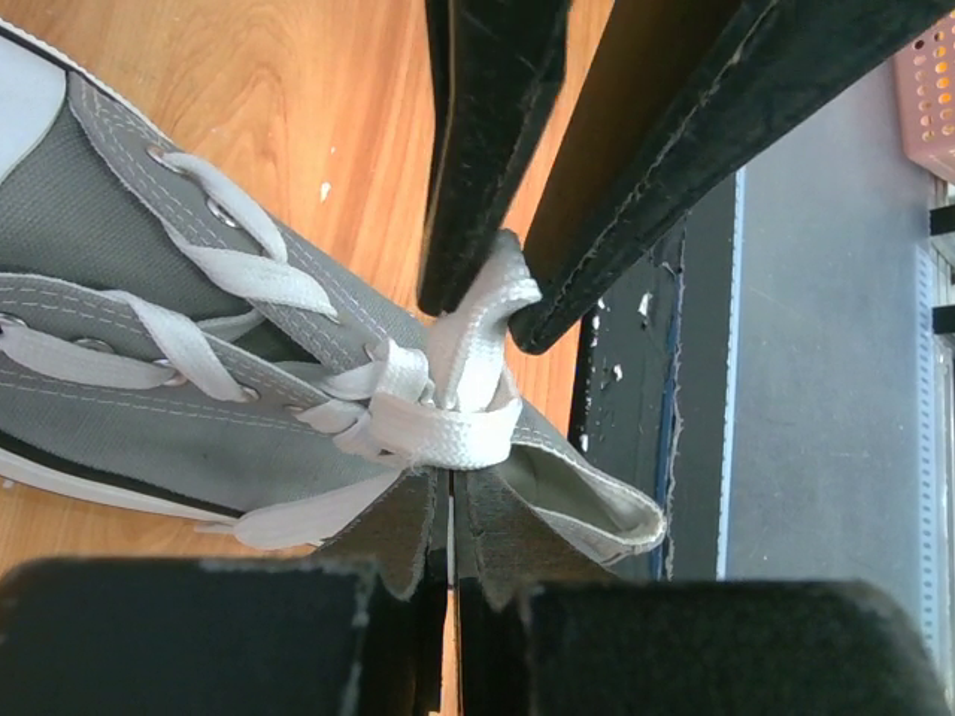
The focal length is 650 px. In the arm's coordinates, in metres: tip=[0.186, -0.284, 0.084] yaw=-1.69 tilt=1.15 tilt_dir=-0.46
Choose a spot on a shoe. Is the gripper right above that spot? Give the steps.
Shoe: at (93, 334)
Spot straight below the gripper: (310, 444)
Error right in the picture ≈ -0.072 m
Error up in the picture ≈ 0.021 m
Picture right, in the arm's axes = (cos(yaw), sin(yaw)) = (cos(-1.69), sin(-1.69)) = (-0.119, -0.993)
Picture up, in the arm's axes = (-sin(yaw), cos(yaw)) = (0.993, -0.119)
Move = error right · picture right + error up · picture up = -0.072 · (-0.119, -0.993) + 0.021 · (0.993, -0.119) = (0.029, 0.069) m
Goal = tip + move = (0.186, -0.284) + (0.029, 0.069) = (0.215, -0.215) m
Length of the move = √(0.029² + 0.069²) = 0.075 m
Lined up (within 0.02 m)? 0.075 ≥ 0.02, so no
